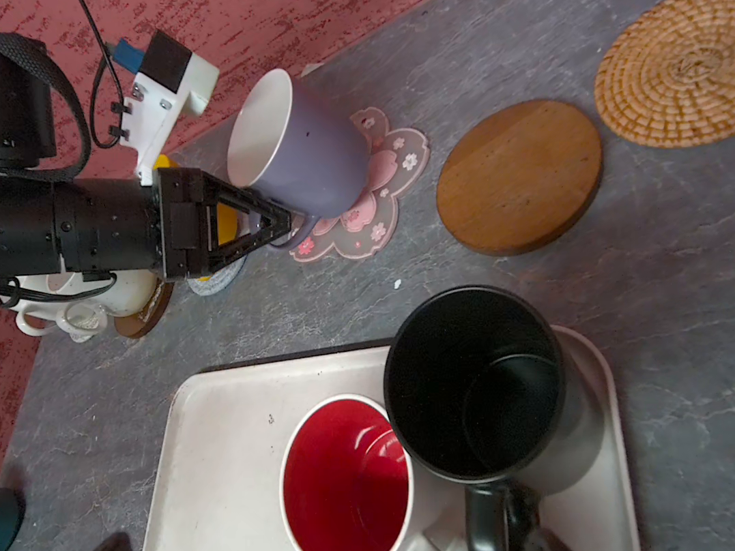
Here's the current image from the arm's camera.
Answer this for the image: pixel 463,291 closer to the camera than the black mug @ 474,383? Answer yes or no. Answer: yes
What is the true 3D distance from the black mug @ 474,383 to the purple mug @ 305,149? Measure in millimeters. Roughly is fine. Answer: I get 190 millimetres.
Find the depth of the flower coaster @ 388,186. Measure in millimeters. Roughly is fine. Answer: Estimated at 407 millimetres.
